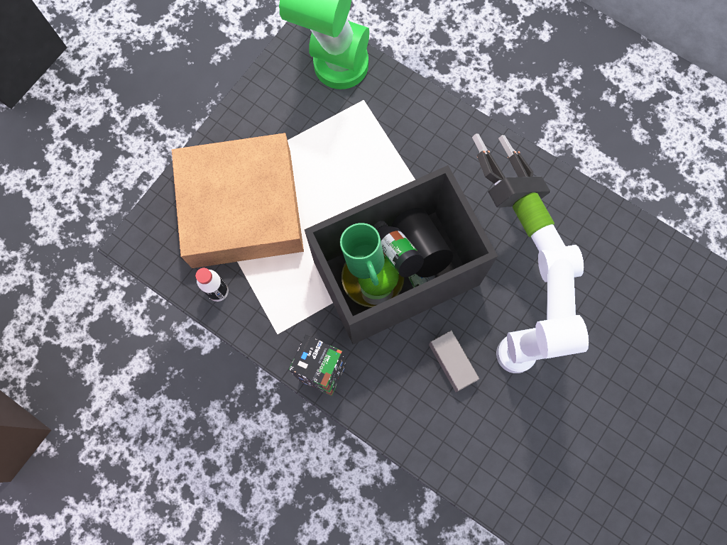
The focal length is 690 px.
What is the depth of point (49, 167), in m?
2.528
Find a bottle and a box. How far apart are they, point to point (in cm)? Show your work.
Bottle: at (211, 284), depth: about 137.7 cm
Box: at (236, 201), depth: about 143.8 cm
Gap in the image plane: about 17.7 cm
Depth gap = 143.8 - 137.7 = 6.1 cm
Total distance = sqrt(gap in the image plane^2 + depth gap^2) = sqrt(17.7^2 + 6.1^2) = 18.7 cm
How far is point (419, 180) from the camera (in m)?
1.309
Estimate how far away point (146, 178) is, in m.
2.512
